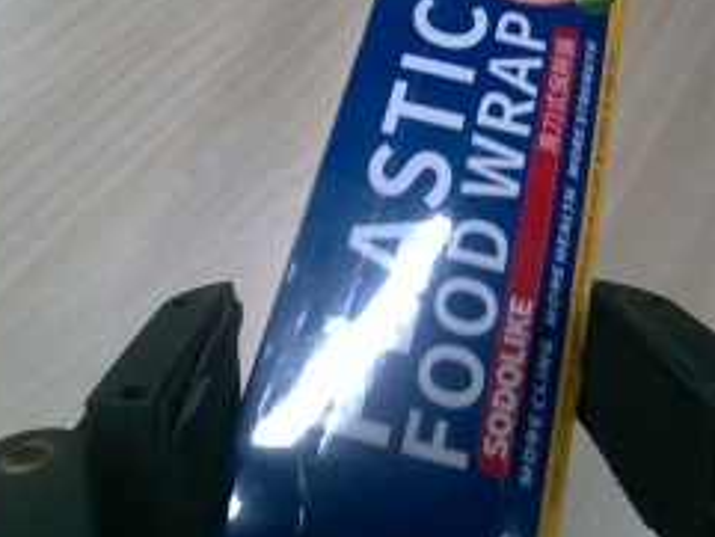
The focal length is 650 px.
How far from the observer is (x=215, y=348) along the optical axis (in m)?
0.08

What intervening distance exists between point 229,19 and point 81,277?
0.08m

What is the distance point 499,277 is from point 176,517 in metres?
0.05

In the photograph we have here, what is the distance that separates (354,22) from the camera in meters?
0.19

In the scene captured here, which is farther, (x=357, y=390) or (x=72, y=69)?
(x=72, y=69)

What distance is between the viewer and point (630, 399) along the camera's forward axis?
0.270 feet

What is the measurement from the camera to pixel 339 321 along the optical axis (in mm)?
85

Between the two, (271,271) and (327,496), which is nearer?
(327,496)

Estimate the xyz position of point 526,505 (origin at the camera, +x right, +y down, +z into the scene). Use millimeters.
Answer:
(20, 29, 77)

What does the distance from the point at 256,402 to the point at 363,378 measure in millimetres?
14

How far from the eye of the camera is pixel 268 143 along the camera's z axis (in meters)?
0.17

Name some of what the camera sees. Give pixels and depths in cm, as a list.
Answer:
- plastic wrap box (449,274): 8.7 cm

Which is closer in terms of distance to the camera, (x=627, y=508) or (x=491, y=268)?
(x=491, y=268)

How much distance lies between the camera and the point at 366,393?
0.267 ft

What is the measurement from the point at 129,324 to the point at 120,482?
83 millimetres

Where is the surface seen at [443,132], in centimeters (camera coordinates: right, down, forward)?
(1.3, -2.0, 9.5)

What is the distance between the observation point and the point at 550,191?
0.09 meters

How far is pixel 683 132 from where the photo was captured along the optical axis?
0.19 meters
